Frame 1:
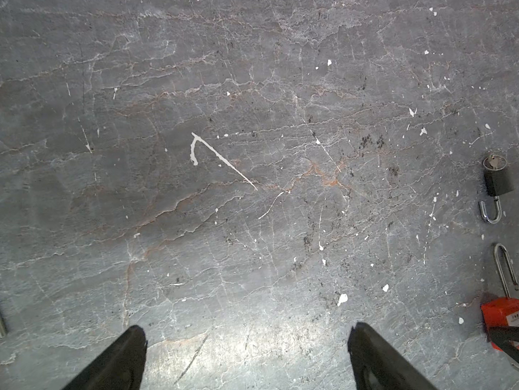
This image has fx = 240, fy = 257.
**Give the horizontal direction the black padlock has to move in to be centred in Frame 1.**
left

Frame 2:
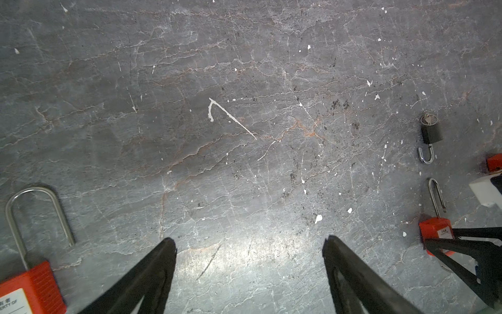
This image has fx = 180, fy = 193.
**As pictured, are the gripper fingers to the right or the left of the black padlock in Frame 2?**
left

